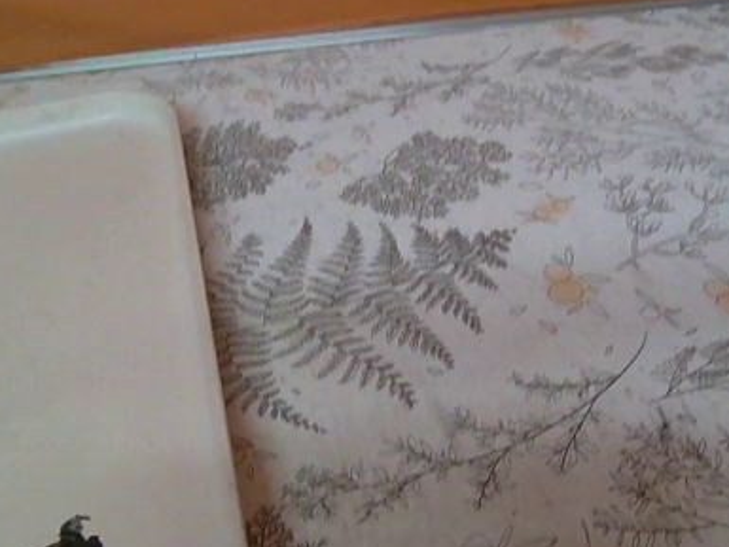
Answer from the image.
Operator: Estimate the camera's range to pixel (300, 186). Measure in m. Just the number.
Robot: 0.314
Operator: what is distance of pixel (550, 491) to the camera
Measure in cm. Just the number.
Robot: 20.0
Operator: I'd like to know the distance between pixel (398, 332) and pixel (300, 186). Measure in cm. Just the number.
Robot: 9.4
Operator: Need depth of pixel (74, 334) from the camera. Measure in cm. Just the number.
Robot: 26.1
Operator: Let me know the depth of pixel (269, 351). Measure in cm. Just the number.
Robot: 25.0
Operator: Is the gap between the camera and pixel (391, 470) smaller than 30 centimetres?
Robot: yes
